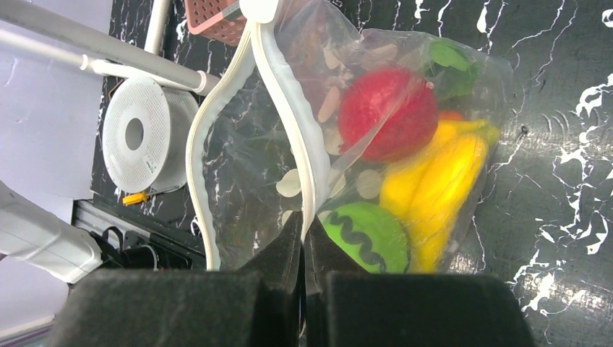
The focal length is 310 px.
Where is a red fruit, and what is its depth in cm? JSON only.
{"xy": [377, 90], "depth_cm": 22.9}
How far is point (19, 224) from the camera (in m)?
0.349
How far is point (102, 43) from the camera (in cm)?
33.9
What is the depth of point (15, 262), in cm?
66.6
